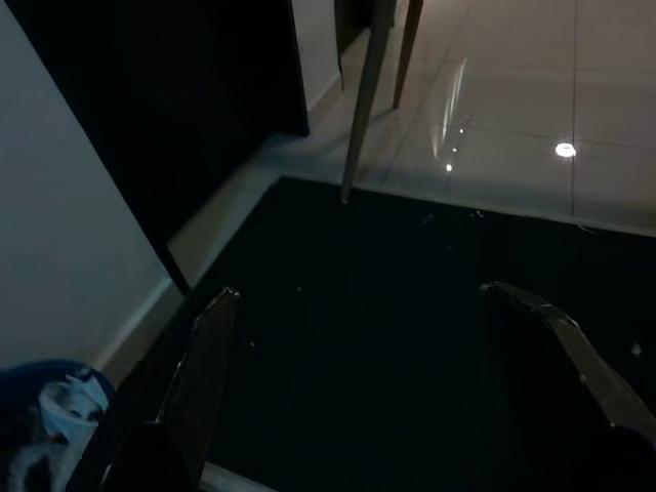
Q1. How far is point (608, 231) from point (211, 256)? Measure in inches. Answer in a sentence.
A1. The Euclidean distance from point (608, 231) to point (211, 256) measures 41.8 inches.

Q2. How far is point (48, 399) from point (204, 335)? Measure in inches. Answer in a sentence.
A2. The Euclidean distance from point (48, 399) to point (204, 335) measures 27.6 inches.

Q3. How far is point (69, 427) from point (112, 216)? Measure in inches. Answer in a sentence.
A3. The Euclidean distance from point (69, 427) to point (112, 216) measures 15.1 inches.

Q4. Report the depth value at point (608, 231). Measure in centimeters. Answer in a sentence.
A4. Measured from the camera, point (608, 231) is 109.9 centimeters away.

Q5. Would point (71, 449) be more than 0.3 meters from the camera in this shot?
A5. Yes

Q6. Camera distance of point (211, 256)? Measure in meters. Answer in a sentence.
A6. Point (211, 256) appears at a camera distance of 1.145 meters.

